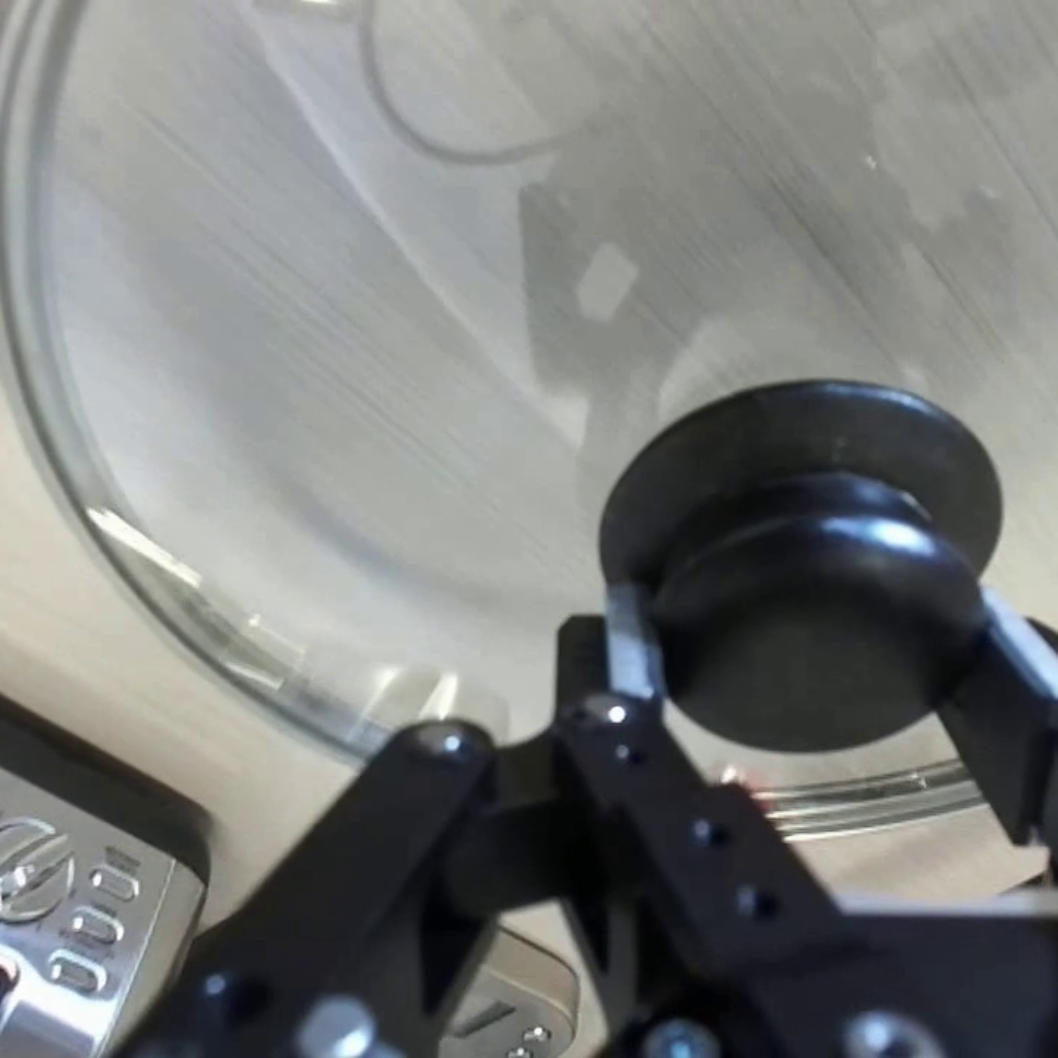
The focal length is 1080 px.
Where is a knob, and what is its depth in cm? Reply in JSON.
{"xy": [24, 857], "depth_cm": 37.8}
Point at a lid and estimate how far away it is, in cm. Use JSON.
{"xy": [415, 237], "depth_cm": 25.8}
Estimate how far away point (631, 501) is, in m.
0.16
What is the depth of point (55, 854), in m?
0.38
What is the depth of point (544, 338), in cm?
27.5
